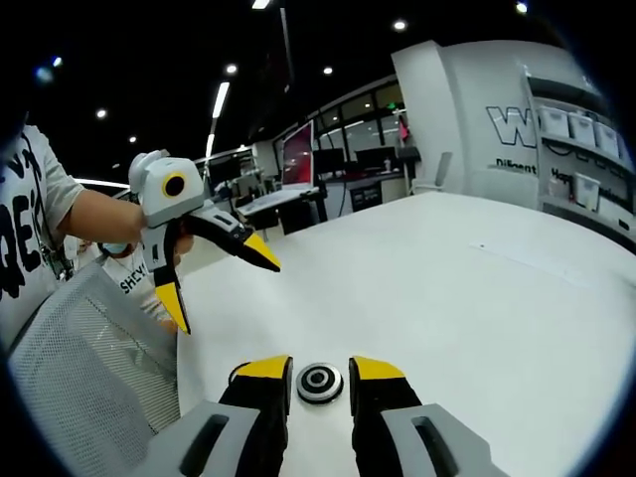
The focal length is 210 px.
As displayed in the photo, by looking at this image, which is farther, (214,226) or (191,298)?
(191,298)

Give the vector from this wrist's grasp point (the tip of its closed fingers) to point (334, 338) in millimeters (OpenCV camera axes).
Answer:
(12, 38, 107)

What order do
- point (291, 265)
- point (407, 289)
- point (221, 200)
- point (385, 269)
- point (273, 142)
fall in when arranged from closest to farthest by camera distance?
point (407, 289) < point (385, 269) < point (291, 265) < point (221, 200) < point (273, 142)

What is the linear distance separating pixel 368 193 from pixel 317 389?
6.585 ft

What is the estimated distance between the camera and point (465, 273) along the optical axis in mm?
291

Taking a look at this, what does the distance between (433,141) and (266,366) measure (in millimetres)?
2318

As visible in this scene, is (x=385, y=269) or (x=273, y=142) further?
(x=273, y=142)

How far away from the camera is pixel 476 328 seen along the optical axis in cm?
18.9

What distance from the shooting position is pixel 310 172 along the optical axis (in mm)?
606

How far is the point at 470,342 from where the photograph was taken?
17.5 centimetres

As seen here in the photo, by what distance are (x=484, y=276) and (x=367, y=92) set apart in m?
3.646

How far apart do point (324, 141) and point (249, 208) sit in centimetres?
373.5

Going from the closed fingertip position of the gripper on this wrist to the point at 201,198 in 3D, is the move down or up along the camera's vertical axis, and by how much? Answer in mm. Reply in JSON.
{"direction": "up", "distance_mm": 124}

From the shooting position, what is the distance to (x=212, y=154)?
3893 mm

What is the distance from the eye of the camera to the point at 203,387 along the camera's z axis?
0.578ft

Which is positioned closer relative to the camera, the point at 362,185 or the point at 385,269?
the point at 385,269

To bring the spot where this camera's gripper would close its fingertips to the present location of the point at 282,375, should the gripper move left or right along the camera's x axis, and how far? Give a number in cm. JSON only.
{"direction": "left", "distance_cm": 2.1}

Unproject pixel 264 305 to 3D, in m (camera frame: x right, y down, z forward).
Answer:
(-0.088, 0.082, 0.316)

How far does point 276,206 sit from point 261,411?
1.996 feet

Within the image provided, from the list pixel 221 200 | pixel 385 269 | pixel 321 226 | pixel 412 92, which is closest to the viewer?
pixel 385 269

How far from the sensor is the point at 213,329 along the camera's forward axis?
27.4cm

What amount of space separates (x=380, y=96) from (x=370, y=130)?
2.078ft

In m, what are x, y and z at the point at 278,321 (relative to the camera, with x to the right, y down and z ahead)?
(-0.058, 0.094, 0.276)

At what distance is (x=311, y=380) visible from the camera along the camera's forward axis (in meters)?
0.164

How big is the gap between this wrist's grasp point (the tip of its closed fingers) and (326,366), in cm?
6.7

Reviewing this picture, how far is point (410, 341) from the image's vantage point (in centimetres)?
20.4

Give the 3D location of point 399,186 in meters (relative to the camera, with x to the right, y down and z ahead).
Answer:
(0.862, -0.726, 2.091)
